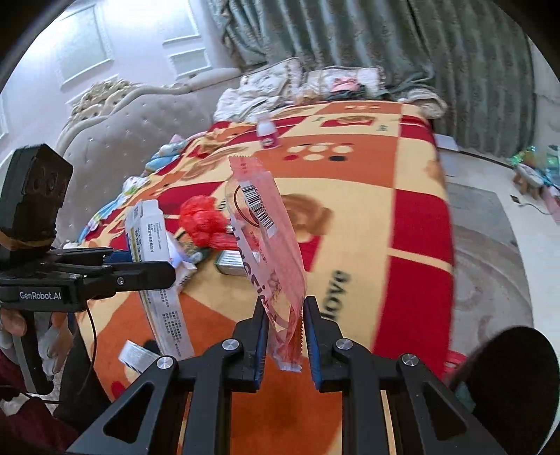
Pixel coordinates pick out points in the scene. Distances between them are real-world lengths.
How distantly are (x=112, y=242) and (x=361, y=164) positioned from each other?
24.42 inches

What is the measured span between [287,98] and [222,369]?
6.235 feet

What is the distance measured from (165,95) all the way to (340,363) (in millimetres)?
1820

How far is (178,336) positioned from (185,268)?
0.439 ft

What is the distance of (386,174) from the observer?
32.3 centimetres

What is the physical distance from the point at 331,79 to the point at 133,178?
152.9cm

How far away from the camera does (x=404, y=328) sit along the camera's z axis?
159 millimetres

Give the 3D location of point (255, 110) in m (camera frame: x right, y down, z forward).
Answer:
(-0.207, -1.082, 1.434)

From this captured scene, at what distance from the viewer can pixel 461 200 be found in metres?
0.861

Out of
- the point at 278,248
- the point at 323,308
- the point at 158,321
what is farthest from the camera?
the point at 323,308

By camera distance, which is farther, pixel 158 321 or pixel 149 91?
pixel 149 91

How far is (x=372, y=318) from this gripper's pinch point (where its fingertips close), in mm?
96

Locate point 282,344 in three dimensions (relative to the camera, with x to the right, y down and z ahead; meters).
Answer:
(0.001, 0.046, 0.096)

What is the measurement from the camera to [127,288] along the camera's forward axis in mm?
99

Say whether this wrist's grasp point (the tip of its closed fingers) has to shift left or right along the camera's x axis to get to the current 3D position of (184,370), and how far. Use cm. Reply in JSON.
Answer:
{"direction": "left", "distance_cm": 3.6}

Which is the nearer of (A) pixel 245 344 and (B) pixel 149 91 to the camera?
(A) pixel 245 344

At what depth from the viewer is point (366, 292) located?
194mm

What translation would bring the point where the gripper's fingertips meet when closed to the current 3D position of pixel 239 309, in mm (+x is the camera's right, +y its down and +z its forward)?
(-45, 28, 91)

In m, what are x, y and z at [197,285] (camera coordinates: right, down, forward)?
(-0.107, 0.047, 0.259)

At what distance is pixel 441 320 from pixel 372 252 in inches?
4.16

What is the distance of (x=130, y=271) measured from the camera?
0.339ft

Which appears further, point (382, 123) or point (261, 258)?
point (382, 123)

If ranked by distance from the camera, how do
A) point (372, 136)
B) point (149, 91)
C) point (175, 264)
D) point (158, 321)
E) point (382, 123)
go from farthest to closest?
point (149, 91) → point (382, 123) → point (372, 136) → point (175, 264) → point (158, 321)

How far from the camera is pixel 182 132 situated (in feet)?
4.216

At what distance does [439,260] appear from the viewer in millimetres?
190

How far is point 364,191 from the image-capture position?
303mm

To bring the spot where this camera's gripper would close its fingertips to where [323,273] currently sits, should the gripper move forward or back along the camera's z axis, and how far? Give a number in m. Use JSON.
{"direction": "forward", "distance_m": 0.095}
